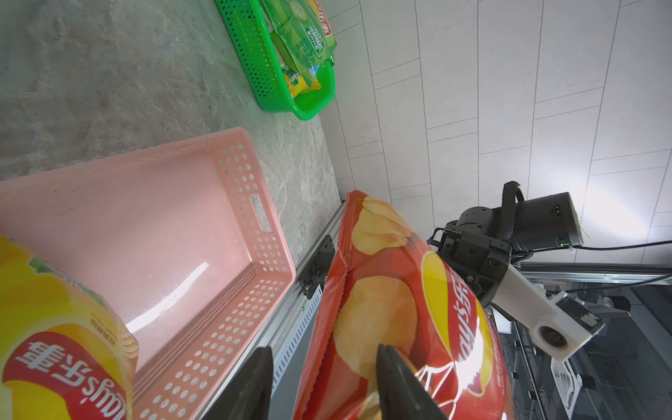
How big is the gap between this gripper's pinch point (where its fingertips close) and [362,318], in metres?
0.019

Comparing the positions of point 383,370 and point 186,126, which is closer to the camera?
point 383,370

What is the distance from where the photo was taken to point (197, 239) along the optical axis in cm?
35.0

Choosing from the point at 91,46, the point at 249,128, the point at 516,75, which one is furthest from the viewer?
the point at 516,75

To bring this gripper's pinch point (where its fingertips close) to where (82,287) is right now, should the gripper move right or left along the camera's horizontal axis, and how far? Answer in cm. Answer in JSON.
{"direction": "left", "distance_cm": 20.6}

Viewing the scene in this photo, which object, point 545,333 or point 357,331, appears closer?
point 357,331

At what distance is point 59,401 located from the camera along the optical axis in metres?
0.126

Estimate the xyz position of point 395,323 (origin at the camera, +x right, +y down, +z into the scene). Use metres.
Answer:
(0.029, 0.040, 0.097)

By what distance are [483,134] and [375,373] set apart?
0.763 meters

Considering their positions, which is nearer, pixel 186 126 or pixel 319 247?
pixel 186 126

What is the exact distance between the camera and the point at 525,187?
26.95 inches

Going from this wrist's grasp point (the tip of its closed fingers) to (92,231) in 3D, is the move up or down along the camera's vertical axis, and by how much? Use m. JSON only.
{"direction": "up", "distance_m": 0.040}

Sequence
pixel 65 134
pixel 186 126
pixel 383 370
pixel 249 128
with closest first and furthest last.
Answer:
pixel 383 370, pixel 65 134, pixel 186 126, pixel 249 128

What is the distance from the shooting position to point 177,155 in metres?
0.329

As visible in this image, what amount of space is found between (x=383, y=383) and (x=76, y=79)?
1.235ft

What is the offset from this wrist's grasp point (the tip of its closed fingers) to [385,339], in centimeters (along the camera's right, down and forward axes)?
(2.4, -0.6, -0.2)

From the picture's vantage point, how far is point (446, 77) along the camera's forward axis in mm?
624

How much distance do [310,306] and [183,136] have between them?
0.449 metres

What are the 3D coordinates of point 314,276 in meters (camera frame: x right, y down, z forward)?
(-0.033, 0.138, 0.616)

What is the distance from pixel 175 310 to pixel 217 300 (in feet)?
0.209

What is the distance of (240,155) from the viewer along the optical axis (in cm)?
35.4

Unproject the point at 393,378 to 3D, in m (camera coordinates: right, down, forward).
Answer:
(0.021, 0.045, 0.072)

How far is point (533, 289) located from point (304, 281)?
1.447ft

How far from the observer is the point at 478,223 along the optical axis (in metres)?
0.300

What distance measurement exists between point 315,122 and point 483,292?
60.1 cm

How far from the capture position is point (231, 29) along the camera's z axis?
0.411m

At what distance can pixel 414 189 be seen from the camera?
79.8 cm
